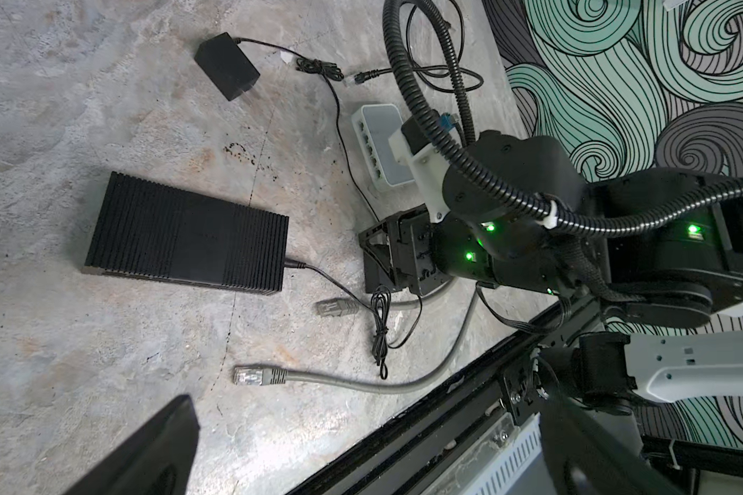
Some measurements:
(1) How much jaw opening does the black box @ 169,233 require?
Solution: Maybe 0.066 m.
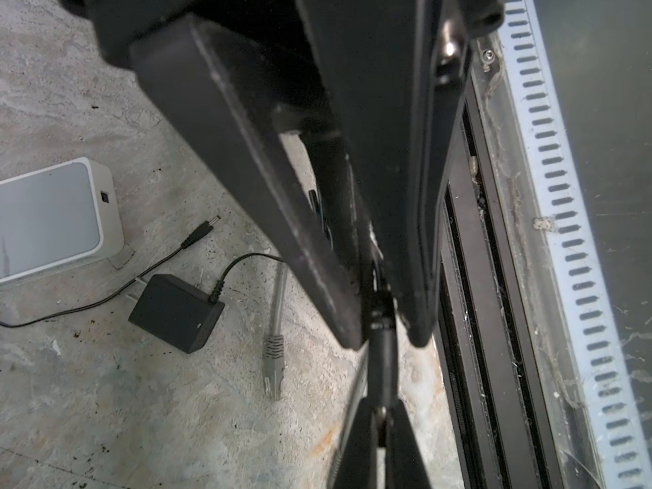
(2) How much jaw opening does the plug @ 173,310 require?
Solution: Maybe 0.054 m.
